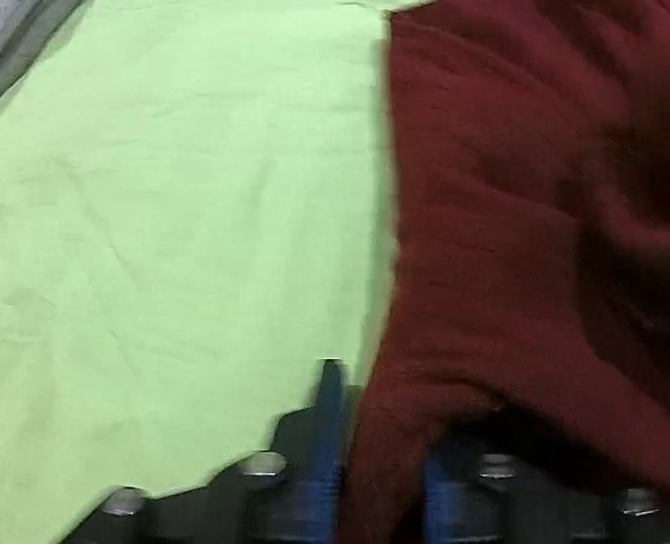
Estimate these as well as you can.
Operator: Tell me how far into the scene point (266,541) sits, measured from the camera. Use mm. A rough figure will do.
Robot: Roughly 68 mm from the viewpoint.
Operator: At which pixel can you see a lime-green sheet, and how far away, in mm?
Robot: (147,171), 173 mm
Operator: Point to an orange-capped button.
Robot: The camera can't see the orange-capped button from here.
